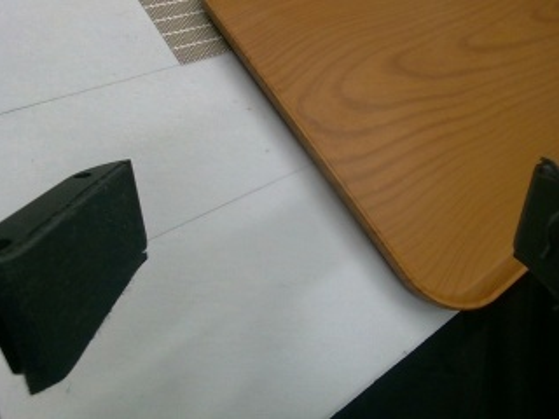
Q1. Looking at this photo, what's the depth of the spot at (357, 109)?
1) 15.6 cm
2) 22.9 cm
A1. 2

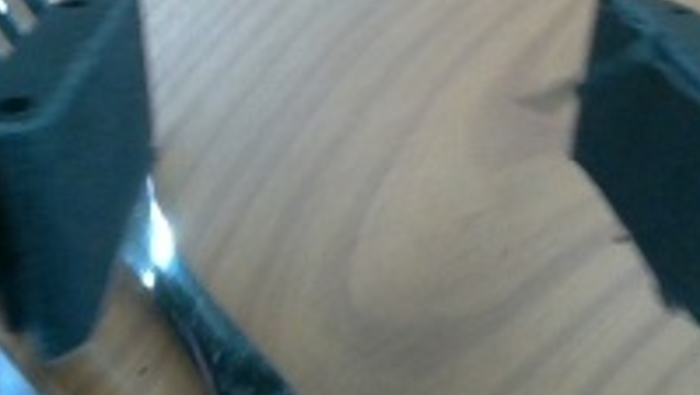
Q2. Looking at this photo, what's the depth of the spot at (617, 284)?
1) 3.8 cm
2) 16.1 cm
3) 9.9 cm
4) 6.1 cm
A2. 2

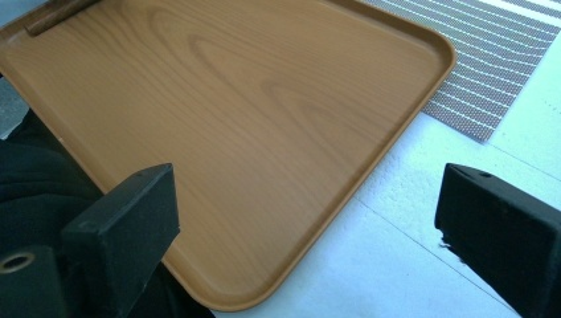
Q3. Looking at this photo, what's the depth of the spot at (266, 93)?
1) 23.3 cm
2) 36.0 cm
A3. 1

